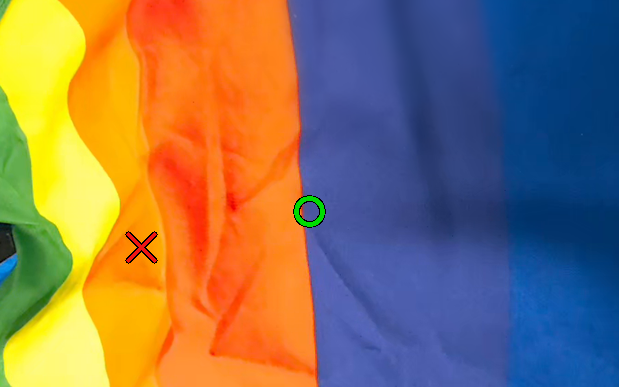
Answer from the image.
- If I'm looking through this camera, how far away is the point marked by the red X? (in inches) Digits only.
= 8.4
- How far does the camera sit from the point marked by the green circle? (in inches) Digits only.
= 5.9
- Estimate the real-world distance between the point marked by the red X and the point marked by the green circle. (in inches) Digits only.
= 3.9
